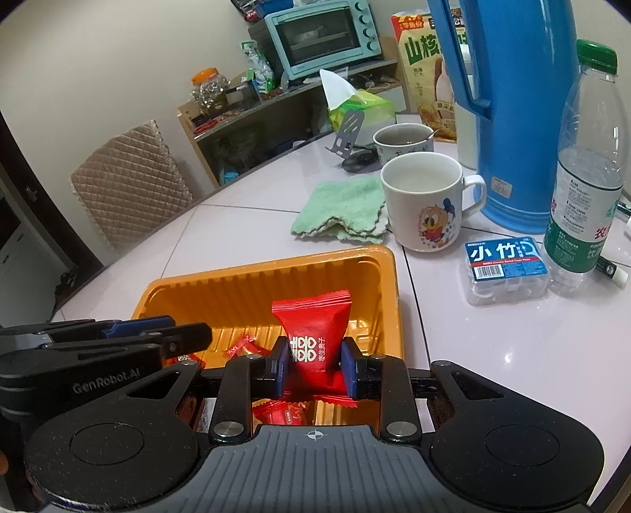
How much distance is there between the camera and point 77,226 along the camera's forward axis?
3.564 feet

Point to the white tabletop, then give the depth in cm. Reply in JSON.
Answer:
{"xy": [493, 336], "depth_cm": 22.0}

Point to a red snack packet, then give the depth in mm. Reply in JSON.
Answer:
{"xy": [312, 328], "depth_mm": 141}

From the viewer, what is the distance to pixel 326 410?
22.1 centimetres

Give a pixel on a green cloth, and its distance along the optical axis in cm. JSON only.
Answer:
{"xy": [343, 213], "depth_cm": 34.9}

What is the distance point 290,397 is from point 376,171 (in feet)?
1.33

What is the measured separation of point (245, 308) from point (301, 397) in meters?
0.18

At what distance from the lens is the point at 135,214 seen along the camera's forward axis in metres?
1.01

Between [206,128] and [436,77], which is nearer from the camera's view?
[436,77]

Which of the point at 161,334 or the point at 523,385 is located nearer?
the point at 161,334

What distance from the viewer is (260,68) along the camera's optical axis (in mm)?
967

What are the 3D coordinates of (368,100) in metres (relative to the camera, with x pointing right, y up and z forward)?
(0.095, 0.312, 0.460)

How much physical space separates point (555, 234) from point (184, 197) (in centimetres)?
116.7

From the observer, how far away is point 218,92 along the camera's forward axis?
92.6 centimetres

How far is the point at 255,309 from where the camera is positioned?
0.946 ft

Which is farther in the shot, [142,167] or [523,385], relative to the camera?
[142,167]

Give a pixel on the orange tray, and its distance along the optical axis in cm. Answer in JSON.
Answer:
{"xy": [391, 284], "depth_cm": 20.7}

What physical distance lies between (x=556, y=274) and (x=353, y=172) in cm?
34.8

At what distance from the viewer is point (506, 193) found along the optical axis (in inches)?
10.45

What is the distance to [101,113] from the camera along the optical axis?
88.0 centimetres

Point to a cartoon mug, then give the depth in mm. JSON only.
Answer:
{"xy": [426, 201], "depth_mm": 245}

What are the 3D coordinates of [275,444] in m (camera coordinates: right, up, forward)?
(-0.008, -0.035, 0.053)
